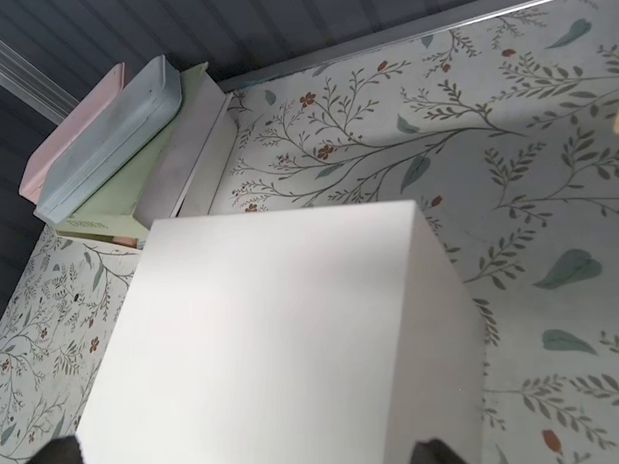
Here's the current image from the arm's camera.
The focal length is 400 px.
Q: Give me the range from the camera to the spot at (365, 375). A rough figure will do.
A: roughly 14 cm
Q: camera to the spot at (131, 171) distance pls
A rough figure will do.
A: roughly 37 cm
Q: Checking: how far is the spot at (323, 244) from my camera right now? A rough figure will do.
A: roughly 17 cm
Q: closest to cam between the spot at (584, 451) and the spot at (92, 262)?
A: the spot at (584, 451)
